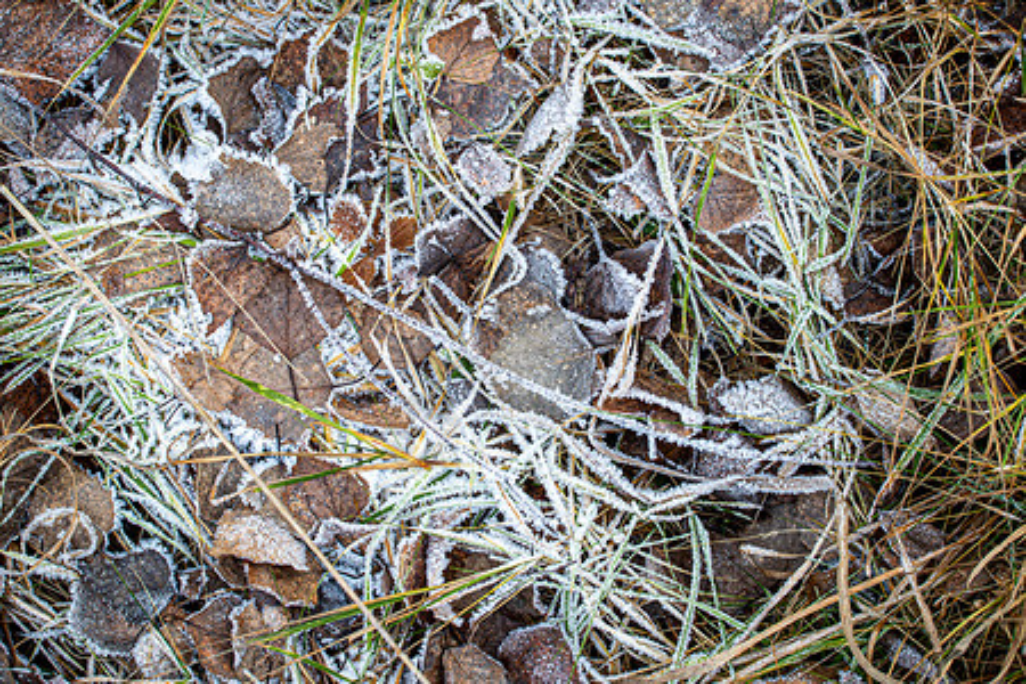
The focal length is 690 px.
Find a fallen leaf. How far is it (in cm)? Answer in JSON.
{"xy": [263, 299], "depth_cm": 25.5}
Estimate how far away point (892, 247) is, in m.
0.278
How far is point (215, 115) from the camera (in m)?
0.271
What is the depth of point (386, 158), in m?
0.271
